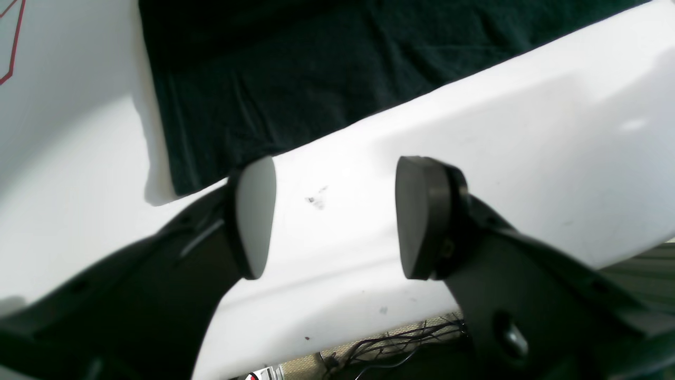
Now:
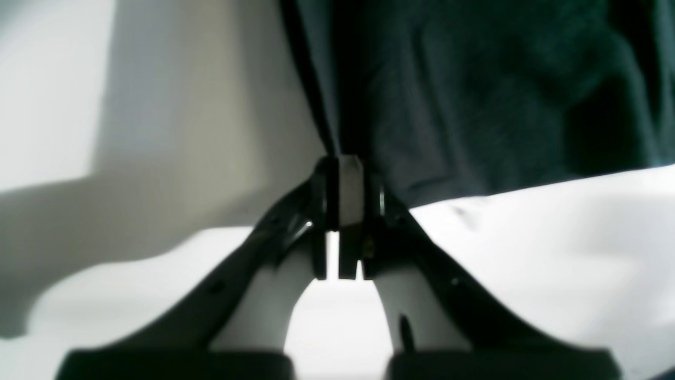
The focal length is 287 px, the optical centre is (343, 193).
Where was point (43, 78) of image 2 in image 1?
[70, 181]
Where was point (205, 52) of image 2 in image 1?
[154, 141]
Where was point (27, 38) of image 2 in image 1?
[60, 161]
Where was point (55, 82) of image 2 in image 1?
[77, 181]
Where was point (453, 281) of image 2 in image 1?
on the gripper
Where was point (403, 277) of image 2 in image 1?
on the gripper
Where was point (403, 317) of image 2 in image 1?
on the gripper
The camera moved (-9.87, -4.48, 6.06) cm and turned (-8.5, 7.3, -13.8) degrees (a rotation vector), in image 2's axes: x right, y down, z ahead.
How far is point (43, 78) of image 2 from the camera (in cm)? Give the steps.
Same point in image 1: (70, 181)
Lens distortion: too large to triangulate
Depth by eye: about 15.7 cm
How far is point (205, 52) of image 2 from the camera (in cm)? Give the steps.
Same point in image 1: (154, 141)
Lens distortion: small
With the camera's turn undone = (154, 141) rotated by (8.5, -7.3, 13.8) degrees = (111, 32)
Parallax in x = 111 - 205 = -94 px
Pixels from centre = 111 - 343 = -232 px
Depth = (focal length * move right - pixels from centre * move ahead) / parallax = (287 * (-9.87) - (-232) * 6.06) / (-94) = (-2832.69 - (-1405.92)) / (-94) = -1426.77 / (-94) = 15.2 cm
